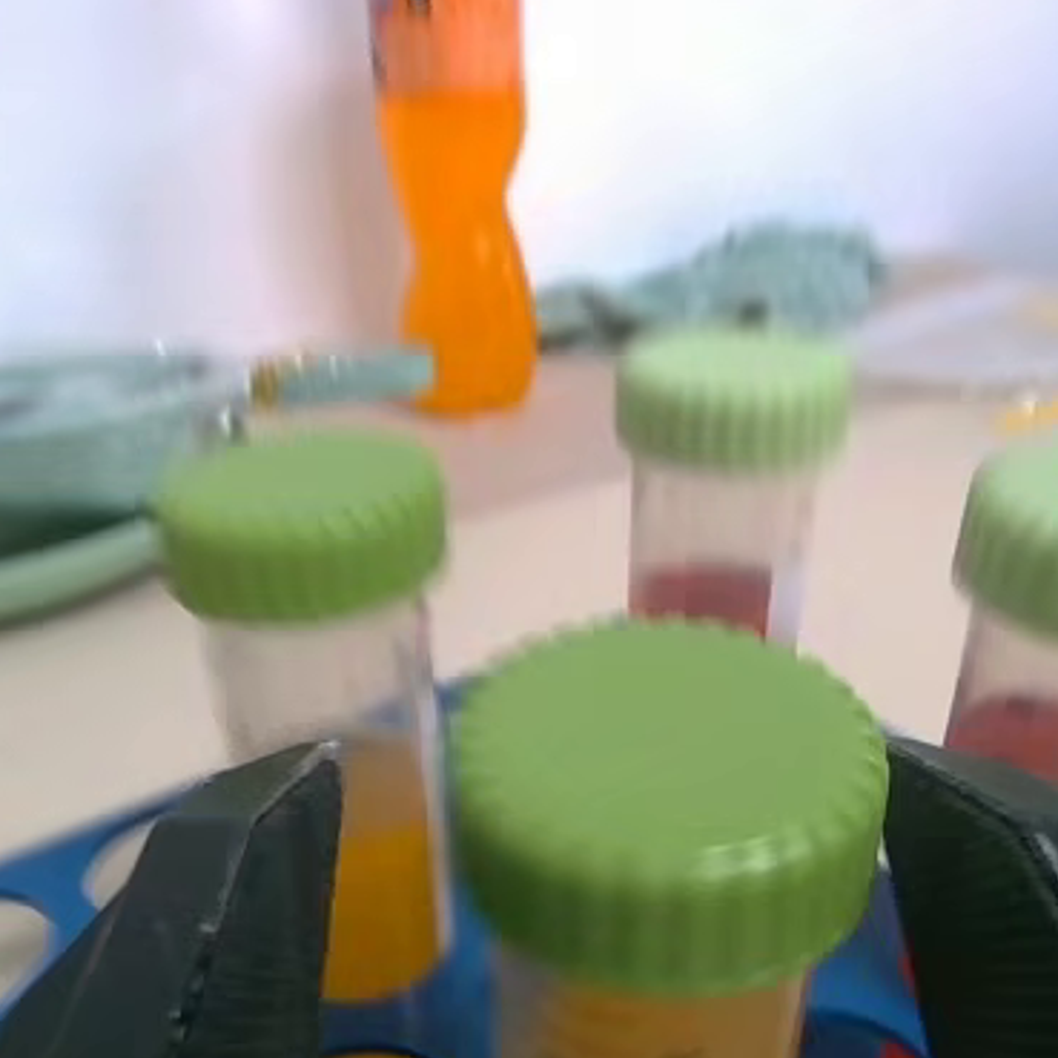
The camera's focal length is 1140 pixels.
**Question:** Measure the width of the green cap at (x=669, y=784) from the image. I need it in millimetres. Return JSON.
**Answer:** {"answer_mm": 29}

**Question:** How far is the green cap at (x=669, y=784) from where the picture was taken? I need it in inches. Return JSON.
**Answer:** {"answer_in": 3.1}

